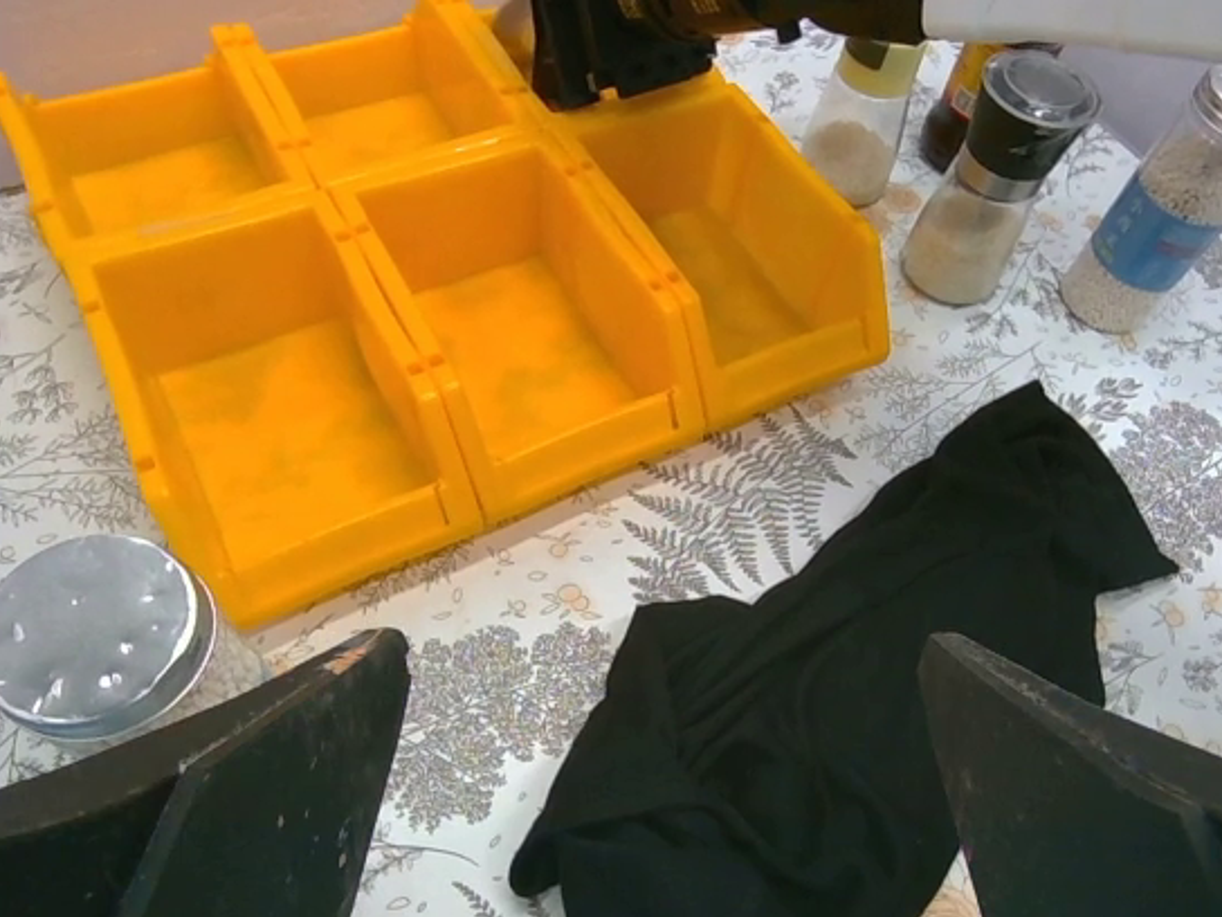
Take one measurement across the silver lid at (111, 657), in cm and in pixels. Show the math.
True span: about 5.8 cm
Opposite edges: (20, 566), (165, 711)
Apparent span = sqrt((165 - 20)^2 + (711 - 566)^2) = 205 px
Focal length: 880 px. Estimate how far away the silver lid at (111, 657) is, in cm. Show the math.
Depth = focal length * true span / apparent span = 880 * 5.8 / 205 = 24.9 cm
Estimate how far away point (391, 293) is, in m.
0.395
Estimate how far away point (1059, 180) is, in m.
0.625
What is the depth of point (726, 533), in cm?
45.1
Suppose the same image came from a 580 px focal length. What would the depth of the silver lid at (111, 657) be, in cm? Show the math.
Depth = focal length * true span / apparent span = 580 * 5.8 / 205 = 16.4 cm
